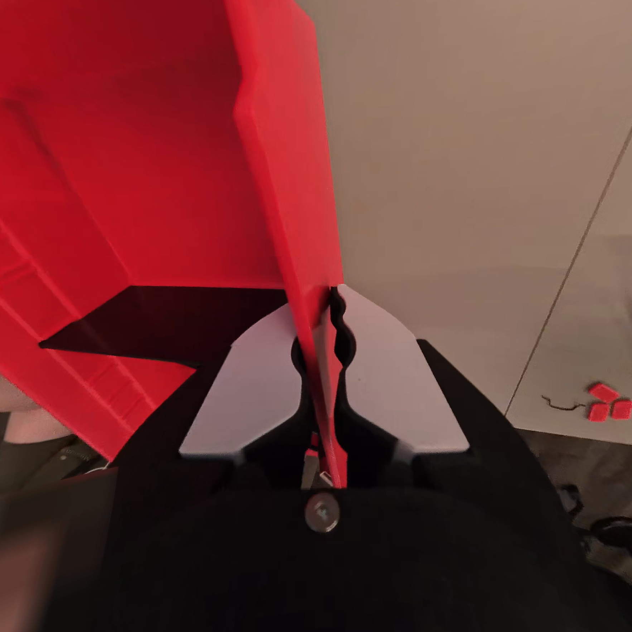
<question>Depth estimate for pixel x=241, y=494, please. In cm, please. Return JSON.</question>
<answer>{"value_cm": 5.4}</answer>
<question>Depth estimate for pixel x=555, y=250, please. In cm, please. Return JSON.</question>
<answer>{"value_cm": 31.9}</answer>
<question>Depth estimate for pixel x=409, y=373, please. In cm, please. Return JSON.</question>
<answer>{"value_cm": 8.3}</answer>
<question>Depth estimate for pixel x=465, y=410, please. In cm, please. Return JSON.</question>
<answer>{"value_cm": 7.2}</answer>
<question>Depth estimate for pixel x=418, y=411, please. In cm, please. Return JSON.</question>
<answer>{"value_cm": 7.2}</answer>
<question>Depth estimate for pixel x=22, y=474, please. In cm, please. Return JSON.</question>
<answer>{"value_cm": 52.9}</answer>
